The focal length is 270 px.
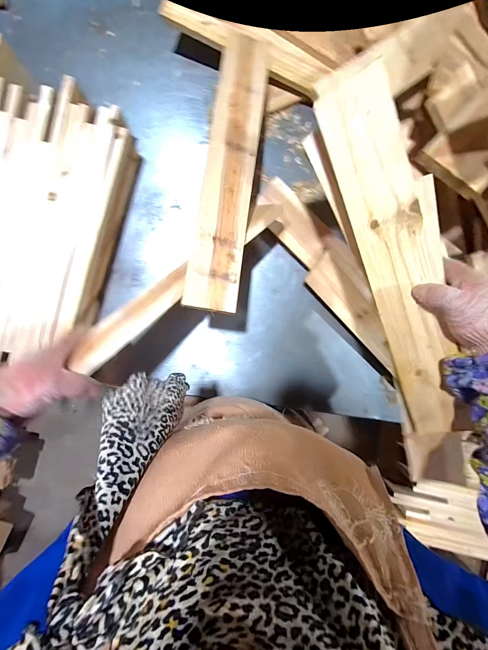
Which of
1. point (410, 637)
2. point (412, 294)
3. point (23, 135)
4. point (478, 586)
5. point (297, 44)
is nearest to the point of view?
point (410, 637)

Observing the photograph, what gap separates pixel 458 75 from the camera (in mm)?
382

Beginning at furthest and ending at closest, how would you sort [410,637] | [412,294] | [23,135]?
1. [23,135]
2. [412,294]
3. [410,637]

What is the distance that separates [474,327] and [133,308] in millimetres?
464

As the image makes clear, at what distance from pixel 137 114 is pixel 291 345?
0.549 m

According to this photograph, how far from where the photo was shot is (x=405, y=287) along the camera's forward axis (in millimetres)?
369

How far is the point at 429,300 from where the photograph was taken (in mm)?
348

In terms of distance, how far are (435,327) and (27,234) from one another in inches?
26.09

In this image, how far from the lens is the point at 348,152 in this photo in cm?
33.9

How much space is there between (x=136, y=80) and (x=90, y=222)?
0.295 m

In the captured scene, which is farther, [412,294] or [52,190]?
[52,190]

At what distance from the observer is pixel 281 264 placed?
0.576 m

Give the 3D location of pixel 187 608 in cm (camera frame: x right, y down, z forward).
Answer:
(-3.0, 15.4, 14.6)

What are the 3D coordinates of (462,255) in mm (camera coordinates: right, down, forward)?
(435, -139, 536)

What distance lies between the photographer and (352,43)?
472 mm

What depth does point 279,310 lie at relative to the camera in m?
0.595

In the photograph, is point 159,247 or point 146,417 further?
point 159,247

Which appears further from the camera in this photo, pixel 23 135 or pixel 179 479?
pixel 23 135

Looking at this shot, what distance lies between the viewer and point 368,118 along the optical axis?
31.8 cm

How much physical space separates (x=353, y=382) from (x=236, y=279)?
0.371 m

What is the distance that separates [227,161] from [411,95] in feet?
1.182

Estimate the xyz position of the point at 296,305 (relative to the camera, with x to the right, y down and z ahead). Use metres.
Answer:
(0.115, -0.044, 0.592)

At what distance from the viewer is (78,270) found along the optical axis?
0.477m
